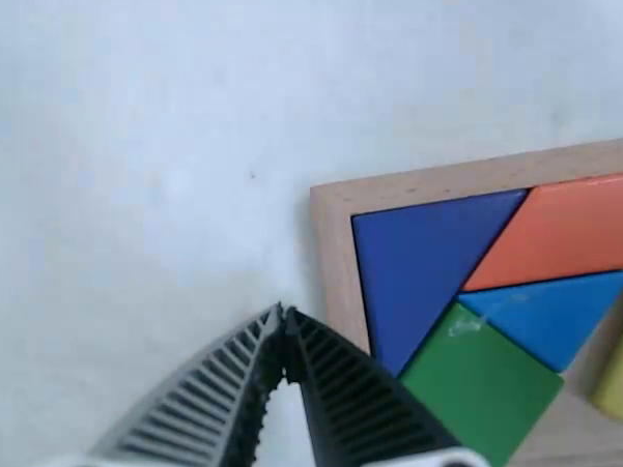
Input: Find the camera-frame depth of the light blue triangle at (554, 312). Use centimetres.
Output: 13.2 cm.
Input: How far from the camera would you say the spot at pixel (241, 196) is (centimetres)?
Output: 14.4 cm.
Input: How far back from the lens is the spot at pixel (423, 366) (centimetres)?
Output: 13.3 cm.
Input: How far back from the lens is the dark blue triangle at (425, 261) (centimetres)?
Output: 13.4 cm.
